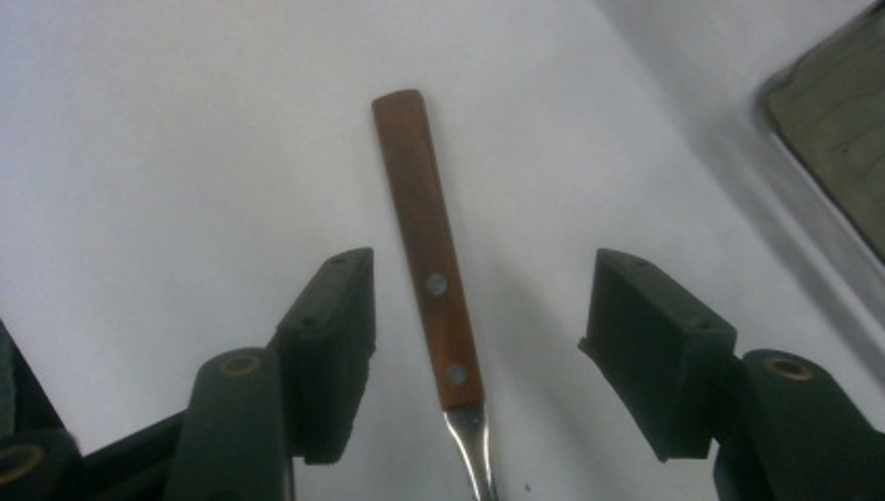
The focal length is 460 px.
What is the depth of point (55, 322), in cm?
15.2
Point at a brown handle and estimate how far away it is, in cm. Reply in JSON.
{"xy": [401, 115], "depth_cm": 14.4}
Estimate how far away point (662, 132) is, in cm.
14.6
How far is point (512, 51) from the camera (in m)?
0.151
